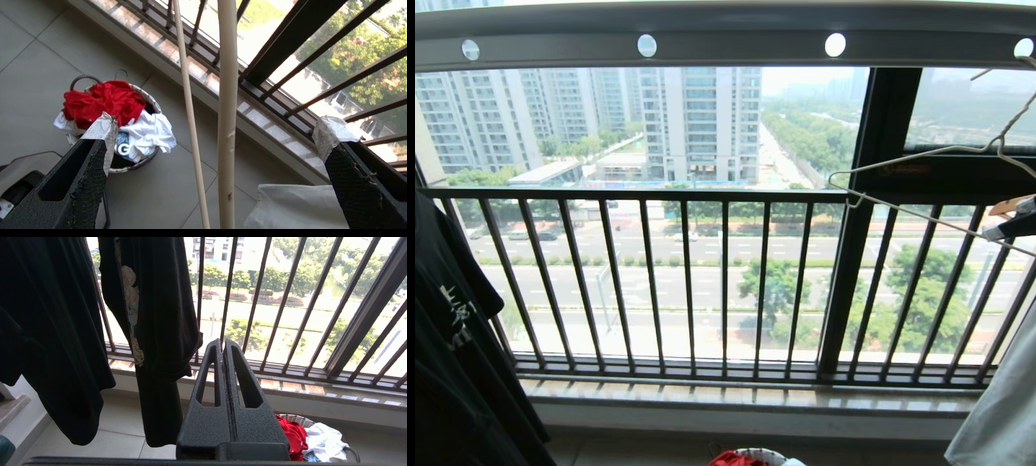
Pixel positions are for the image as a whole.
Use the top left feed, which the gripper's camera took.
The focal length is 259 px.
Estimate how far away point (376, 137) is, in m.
0.932
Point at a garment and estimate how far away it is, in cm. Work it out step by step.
Pixel: (103, 101)
Endpoints: (64, 107), (145, 101)
Span in pixels = √((145 - 64)² + (107 - 101)²) = 81 px
Actual span ≈ 29.4 cm
Distance from the camera = focal length × actual span / span in pixels = 259 × 29.4 / 81 = 94.0 cm
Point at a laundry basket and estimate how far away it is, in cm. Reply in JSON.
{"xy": [153, 102], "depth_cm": 103.1}
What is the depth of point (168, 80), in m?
1.399
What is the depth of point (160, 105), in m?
1.382
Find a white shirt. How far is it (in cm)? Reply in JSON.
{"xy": [147, 135], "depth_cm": 97.8}
